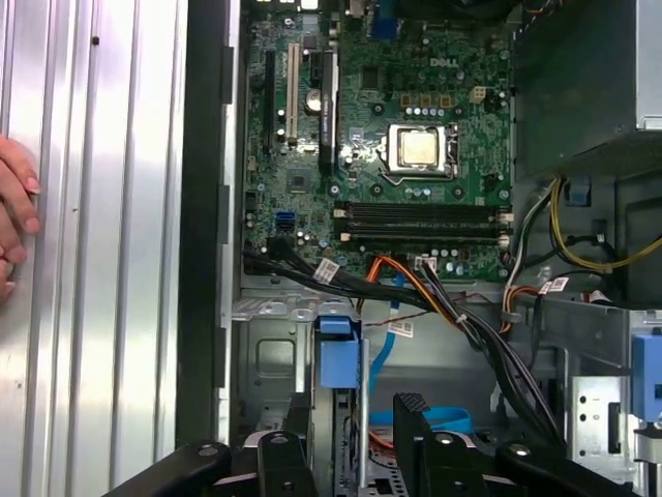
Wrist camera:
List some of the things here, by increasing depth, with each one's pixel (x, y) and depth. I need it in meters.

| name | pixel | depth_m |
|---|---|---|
| black cable bundle | [507, 363] | 0.292 |
| black cable bundle | [343, 284] | 0.311 |
| yellow cable | [557, 191] | 0.367 |
| green motherboard | [361, 144] | 0.381 |

